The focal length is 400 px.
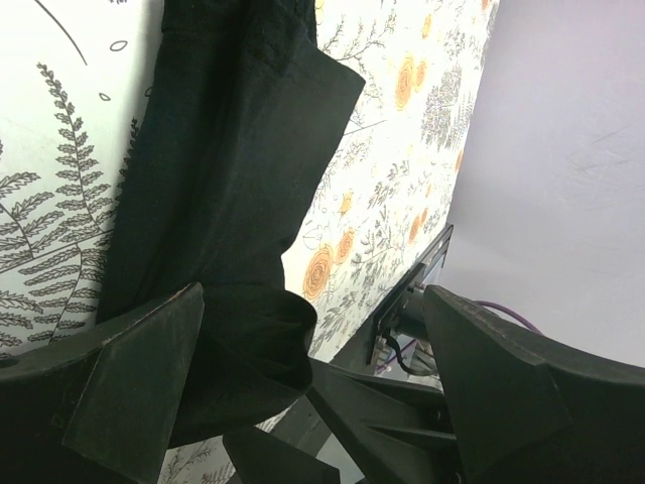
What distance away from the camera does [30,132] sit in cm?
9.7

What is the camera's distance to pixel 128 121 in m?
0.118

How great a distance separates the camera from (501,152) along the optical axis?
671mm

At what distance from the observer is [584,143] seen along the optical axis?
1.990ft

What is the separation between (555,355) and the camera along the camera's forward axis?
81 millimetres

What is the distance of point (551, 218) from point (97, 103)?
0.725 meters

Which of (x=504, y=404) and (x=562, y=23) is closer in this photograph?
(x=504, y=404)

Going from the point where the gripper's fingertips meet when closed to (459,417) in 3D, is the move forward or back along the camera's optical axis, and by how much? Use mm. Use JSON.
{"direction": "back", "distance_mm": 36}

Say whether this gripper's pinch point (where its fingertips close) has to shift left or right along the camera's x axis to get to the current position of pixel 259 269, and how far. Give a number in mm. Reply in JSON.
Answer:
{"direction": "left", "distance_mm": 24}

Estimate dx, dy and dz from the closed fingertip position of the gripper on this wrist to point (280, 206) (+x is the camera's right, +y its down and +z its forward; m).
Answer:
(-0.014, -0.036, 0.029)

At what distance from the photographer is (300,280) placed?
0.838ft

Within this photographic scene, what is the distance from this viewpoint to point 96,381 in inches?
3.15

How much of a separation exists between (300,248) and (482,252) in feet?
1.983

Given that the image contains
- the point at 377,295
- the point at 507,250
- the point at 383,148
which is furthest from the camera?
the point at 507,250

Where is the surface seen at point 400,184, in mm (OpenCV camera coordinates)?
(85, -61, 392)

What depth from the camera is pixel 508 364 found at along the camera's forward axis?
8.5cm

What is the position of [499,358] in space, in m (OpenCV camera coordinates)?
(0.042, 0.026, 0.089)

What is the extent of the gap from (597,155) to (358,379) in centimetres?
62.7

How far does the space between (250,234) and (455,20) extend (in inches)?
14.12

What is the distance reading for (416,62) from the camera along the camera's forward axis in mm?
331

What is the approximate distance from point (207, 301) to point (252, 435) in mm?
86

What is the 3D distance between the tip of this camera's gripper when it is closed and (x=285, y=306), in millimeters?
39

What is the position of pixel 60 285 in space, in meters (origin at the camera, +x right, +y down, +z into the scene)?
(-0.074, 0.012, 0.115)

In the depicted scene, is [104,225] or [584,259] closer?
[104,225]

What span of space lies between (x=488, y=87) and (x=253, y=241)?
2.057ft

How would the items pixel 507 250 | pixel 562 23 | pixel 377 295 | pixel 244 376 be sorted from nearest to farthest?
pixel 244 376
pixel 377 295
pixel 562 23
pixel 507 250

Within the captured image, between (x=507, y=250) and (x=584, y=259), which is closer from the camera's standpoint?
(x=584, y=259)
